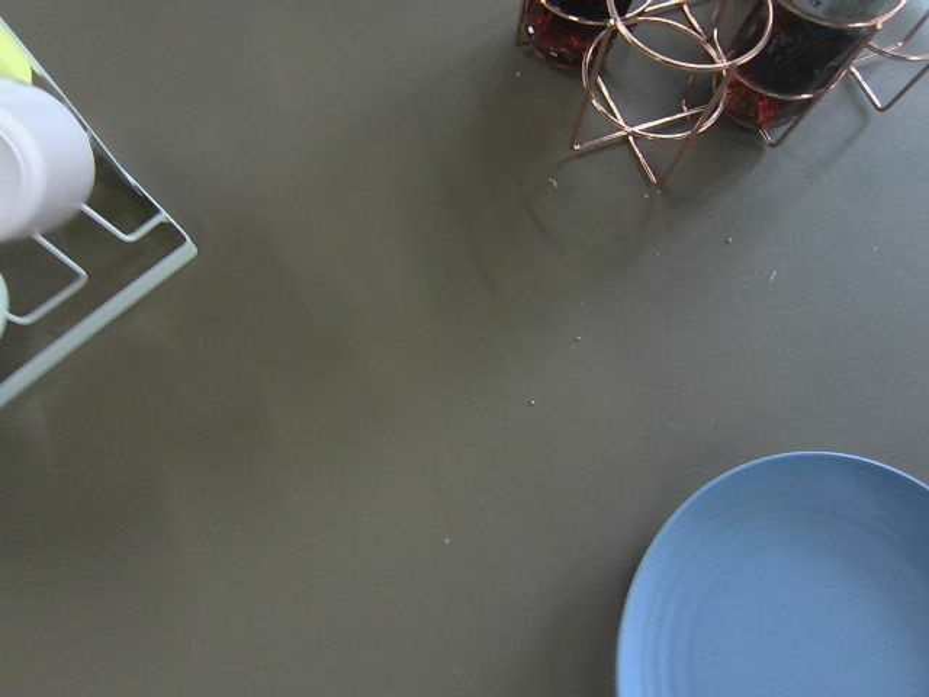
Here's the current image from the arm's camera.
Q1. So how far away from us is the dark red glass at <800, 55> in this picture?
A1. ~37.6 centimetres

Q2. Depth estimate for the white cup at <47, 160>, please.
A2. ~26.2 centimetres

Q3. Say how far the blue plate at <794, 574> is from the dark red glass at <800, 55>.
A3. ~28.7 centimetres

